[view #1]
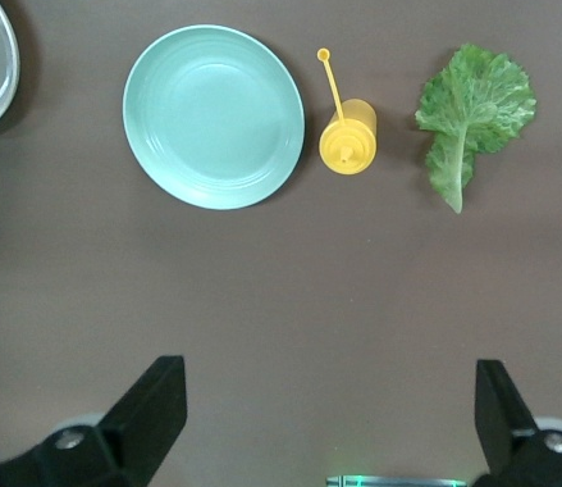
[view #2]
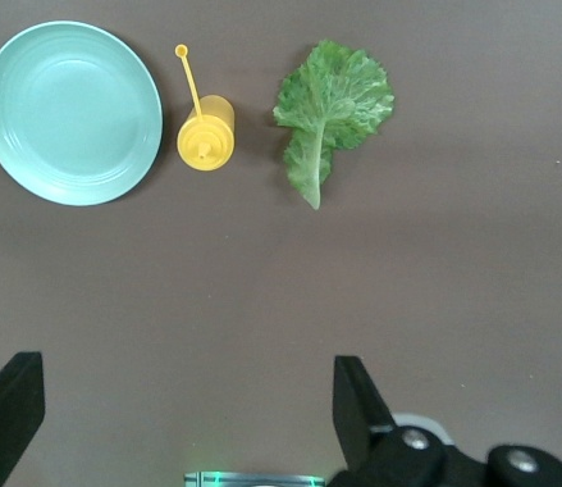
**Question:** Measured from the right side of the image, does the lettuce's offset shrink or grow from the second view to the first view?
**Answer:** shrink

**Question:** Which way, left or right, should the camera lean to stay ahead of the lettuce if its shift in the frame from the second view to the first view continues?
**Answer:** right

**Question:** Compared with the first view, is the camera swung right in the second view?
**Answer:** yes

